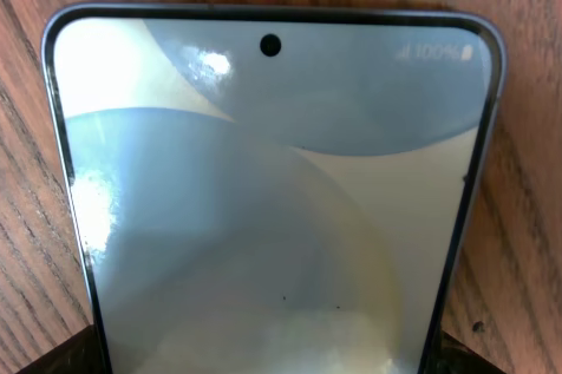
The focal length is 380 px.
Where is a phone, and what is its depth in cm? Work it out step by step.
Location: (272, 130)
Endpoints: (73, 214), (466, 214)
Apparent size = 466 - 73 = 393 px
Physical size ≈ 7.4 cm
Distance = focal length · physical size / apparent size = 380 · 7.4 / 393 = 7.2 cm
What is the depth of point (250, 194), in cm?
7.1
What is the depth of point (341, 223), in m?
0.072
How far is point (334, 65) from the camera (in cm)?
6.1
